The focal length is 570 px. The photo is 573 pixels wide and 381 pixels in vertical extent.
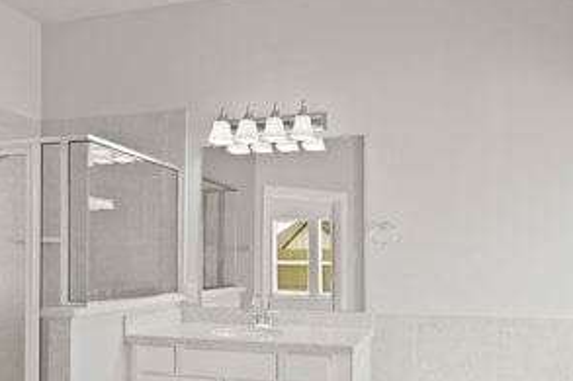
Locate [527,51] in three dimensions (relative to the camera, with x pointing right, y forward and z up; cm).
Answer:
(126, 304, 71)

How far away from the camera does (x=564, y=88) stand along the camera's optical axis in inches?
116

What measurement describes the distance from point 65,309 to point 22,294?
37cm

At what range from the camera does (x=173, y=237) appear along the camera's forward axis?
3.45 metres

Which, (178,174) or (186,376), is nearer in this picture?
(186,376)

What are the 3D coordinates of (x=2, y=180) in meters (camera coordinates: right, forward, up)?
(-1.39, 2.90, 0.03)

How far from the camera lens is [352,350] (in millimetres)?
2566

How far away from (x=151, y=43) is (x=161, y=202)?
1.07 m

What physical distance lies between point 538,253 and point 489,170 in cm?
50

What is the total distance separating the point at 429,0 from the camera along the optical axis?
323cm

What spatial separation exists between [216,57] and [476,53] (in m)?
1.52

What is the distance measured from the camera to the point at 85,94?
388 cm

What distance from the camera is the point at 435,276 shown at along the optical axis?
3.04 m

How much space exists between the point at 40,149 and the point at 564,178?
103 inches

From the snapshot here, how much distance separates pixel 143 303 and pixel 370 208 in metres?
1.34

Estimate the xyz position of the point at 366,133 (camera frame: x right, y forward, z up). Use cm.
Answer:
(45, 324, 30)

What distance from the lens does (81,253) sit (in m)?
2.72

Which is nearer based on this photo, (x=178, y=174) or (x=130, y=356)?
(x=130, y=356)

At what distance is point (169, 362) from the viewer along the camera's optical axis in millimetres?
2823

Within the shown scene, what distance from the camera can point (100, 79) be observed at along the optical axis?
3.86 metres
